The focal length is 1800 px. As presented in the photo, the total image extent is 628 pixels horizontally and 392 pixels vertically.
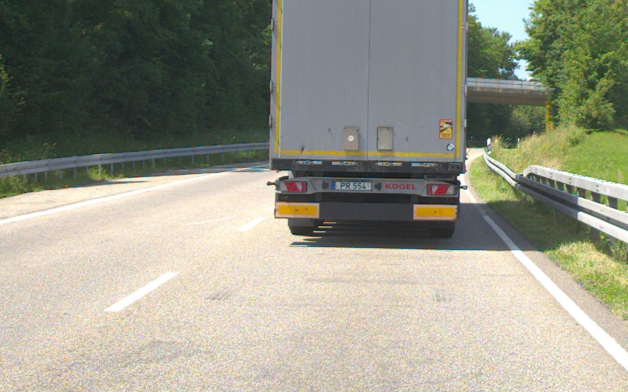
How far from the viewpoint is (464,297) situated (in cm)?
1769

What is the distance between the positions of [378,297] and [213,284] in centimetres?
195

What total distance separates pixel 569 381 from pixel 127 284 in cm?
803

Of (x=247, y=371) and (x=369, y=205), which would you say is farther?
(x=369, y=205)

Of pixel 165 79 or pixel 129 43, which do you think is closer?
pixel 129 43

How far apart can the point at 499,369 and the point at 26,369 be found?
317cm

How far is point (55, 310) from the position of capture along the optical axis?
15981 mm

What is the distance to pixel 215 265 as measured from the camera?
835 inches

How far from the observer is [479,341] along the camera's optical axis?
13997mm

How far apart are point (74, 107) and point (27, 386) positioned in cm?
5114

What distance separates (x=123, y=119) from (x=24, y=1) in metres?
15.4

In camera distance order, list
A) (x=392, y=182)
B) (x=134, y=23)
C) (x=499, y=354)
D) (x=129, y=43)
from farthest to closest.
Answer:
(x=134, y=23) → (x=129, y=43) → (x=392, y=182) → (x=499, y=354)

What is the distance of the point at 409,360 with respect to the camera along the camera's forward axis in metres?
12.6

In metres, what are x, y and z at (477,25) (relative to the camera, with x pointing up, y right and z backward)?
(2.13, 2.05, -22.61)

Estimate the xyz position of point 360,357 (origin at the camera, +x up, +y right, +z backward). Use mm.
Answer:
(-1139, 330, -12857)

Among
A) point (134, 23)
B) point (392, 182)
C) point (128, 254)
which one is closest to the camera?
point (128, 254)

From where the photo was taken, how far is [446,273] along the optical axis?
67.8ft

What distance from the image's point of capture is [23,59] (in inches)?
2304

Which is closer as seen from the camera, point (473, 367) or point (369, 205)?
point (473, 367)

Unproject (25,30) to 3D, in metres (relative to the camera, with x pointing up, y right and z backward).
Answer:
(5.23, -9.18, -57.81)

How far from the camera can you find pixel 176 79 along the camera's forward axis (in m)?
76.9

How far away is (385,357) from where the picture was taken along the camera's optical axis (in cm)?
1284

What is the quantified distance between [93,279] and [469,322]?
17.6 feet
